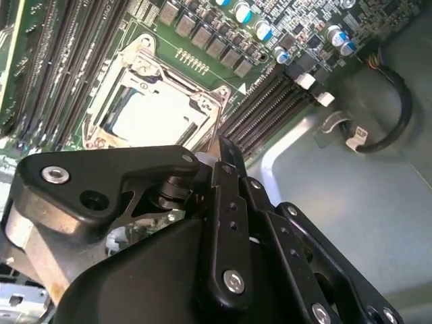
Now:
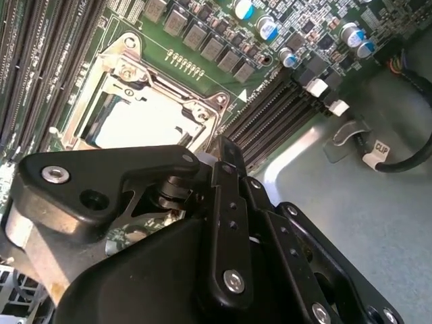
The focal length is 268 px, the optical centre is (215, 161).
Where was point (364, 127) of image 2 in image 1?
[348, 116]
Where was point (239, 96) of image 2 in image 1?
[239, 89]
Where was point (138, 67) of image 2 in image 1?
[152, 63]
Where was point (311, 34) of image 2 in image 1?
[301, 35]
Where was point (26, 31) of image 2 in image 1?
[59, 32]
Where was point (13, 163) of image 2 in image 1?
[40, 148]
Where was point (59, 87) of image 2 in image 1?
[83, 81]
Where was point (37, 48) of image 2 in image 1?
[67, 47]
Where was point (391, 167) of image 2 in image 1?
[368, 147]
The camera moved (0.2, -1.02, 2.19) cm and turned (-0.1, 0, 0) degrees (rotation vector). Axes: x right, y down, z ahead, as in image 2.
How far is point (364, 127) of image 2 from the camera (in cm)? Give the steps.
In image 1: (348, 116)
Lens distortion: small
With the camera's turn undone = (348, 116) rotated by (0.1, 0, 0) degrees = (348, 116)
Parallax in x = 348 − 364 = -16 px
Pixels from centre = 348 − 215 = 133 px
Depth = (focal length × move right − pixels from centre × move ahead) ÷ parallax = (268 × 0.2 − 133 × 2.19) ÷ (-16) = (53.6 − 291.27) ÷ (-16) = -237.67 ÷ (-16) = 14.9 cm
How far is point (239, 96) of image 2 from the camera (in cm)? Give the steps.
In image 1: (239, 89)
Lens distortion: small
With the camera's turn undone = (239, 89) rotated by (0.1, 0, 0) degrees = (239, 88)
Parallax in y = 88 − 96 = -8 px, too small to triangulate
Estimated depth ≈ 15.5 cm
